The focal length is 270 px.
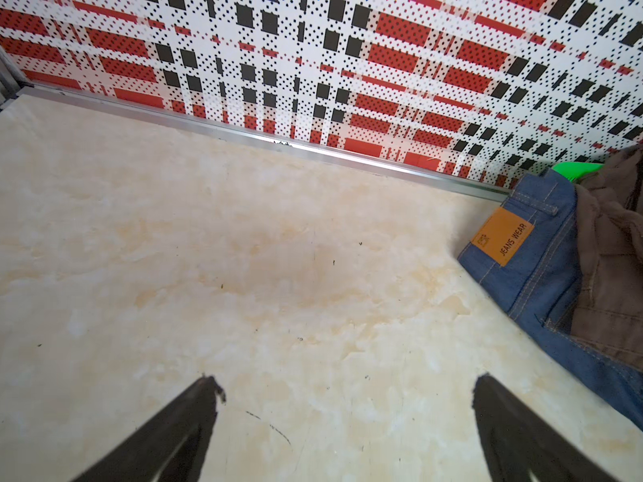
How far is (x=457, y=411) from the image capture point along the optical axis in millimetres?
275

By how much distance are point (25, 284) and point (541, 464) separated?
39.1 centimetres

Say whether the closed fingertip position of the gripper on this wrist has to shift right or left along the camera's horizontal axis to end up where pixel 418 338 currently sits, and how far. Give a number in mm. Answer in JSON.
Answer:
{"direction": "right", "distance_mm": 106}

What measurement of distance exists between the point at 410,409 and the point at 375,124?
15.44 inches

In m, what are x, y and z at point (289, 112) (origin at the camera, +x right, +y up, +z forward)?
(-0.051, 0.198, 0.449)

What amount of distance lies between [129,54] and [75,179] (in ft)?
0.60

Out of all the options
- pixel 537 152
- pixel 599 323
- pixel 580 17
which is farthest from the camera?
pixel 537 152

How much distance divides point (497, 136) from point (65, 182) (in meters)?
0.62

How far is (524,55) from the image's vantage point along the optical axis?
0.34 meters

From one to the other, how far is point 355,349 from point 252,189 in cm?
23.5

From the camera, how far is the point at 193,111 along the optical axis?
0.46 metres

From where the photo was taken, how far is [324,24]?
1.126ft

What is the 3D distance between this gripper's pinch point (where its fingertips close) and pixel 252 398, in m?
0.19

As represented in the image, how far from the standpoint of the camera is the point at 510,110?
405mm

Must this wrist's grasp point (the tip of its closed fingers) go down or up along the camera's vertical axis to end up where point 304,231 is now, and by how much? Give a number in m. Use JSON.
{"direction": "up", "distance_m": 0.061}

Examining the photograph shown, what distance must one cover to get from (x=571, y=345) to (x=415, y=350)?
0.18 metres

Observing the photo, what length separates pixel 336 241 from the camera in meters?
0.36

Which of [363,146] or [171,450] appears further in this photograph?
[363,146]

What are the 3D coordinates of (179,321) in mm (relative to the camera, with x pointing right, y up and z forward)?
(-138, -74, 279)

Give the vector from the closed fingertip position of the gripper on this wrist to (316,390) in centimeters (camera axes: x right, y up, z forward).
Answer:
(-1.2, -8.7, 17.1)

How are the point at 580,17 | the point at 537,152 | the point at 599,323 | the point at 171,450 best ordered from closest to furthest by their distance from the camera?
the point at 171,450 → the point at 599,323 → the point at 580,17 → the point at 537,152

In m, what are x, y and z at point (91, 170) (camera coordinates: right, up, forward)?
(-0.277, 0.081, 0.351)

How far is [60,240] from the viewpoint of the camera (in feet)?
0.99

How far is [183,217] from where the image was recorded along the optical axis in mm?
340

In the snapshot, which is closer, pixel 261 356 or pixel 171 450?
pixel 171 450

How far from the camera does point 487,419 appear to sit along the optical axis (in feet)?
0.27

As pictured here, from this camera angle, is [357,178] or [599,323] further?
[357,178]
